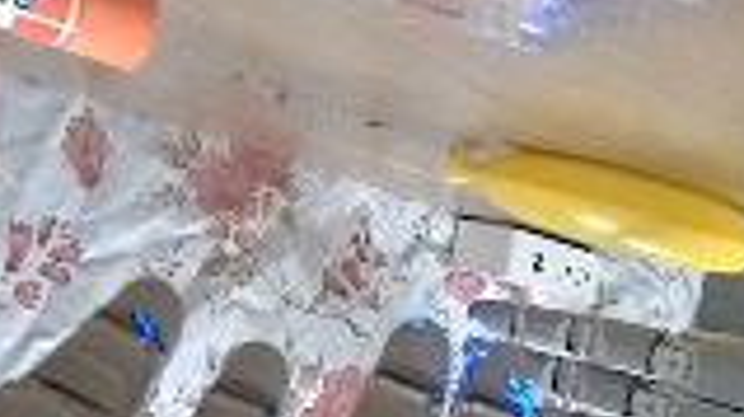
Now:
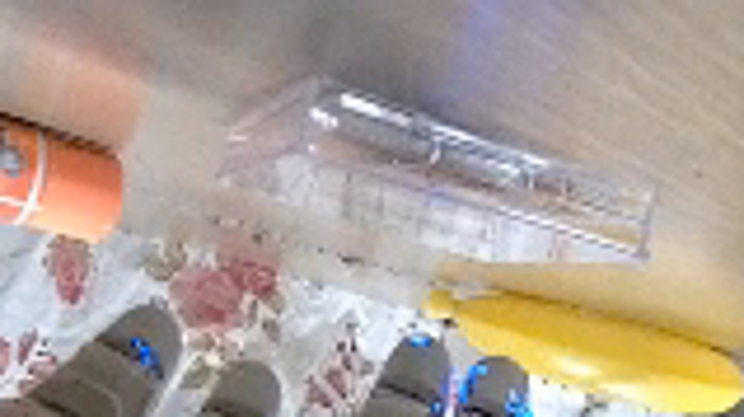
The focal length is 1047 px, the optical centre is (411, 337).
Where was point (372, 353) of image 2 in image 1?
[385, 247]
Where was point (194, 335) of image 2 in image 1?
[211, 225]
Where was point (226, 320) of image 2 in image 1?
[243, 208]
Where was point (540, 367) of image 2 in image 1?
[562, 223]
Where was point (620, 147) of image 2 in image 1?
out of view
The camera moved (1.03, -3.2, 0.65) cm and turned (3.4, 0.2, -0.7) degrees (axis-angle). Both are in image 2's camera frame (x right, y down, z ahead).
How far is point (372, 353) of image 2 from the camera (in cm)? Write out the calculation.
In image 1: (385, 247)
Lens distortion: small, but non-square pixels can throw off triangulation
Depth by eye: about 89.9 cm
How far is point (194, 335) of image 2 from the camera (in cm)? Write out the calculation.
In image 1: (211, 225)
Lens distortion: small, but non-square pixels can throw off triangulation
Depth by eye: about 77.0 cm
